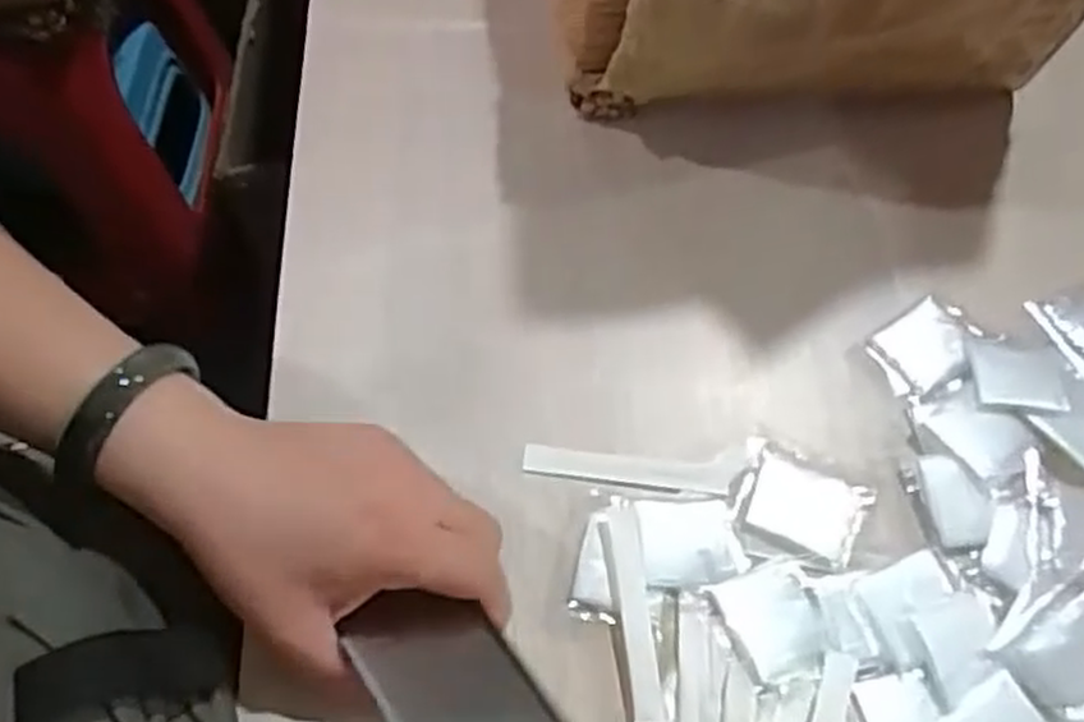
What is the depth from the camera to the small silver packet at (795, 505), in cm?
41.9
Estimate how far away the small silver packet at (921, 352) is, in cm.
45.5
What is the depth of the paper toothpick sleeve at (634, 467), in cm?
43.0
